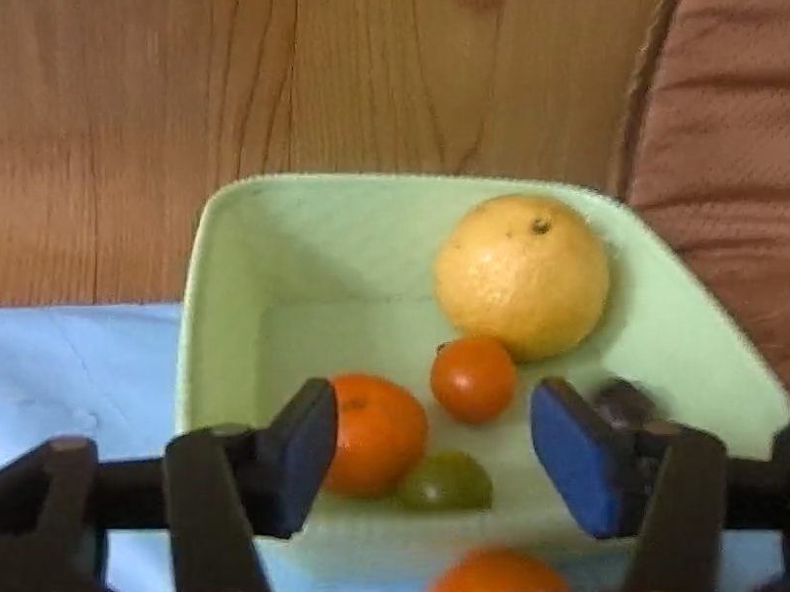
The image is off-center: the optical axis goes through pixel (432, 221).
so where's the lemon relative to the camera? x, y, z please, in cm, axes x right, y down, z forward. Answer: (2.7, 1.4, 25.2)
